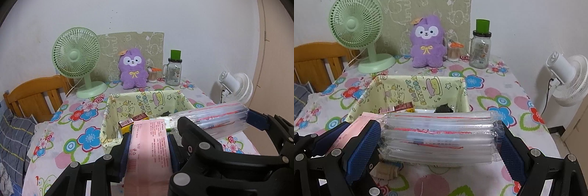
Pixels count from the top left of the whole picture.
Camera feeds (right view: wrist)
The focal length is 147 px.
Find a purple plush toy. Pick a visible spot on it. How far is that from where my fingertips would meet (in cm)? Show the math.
Where the fingertips would meet: at (436, 121), depth ≈ 12.9 cm
Purple plush toy: at (428, 44), depth ≈ 53.8 cm
Forward = object depth - fingertip depth = 53.8 - 12.9 = 40.9 cm
Right of the fingertips ≈ -2.9 cm
Down from the fingertips ≈ -17.4 cm
Total distance = √(forward² + right² + down²) = √(40.9² + (-2.9)² + (-17.4)²) = 44.5 cm
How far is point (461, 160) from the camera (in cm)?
10.1
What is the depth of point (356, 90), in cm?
43.7
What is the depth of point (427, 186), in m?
0.196
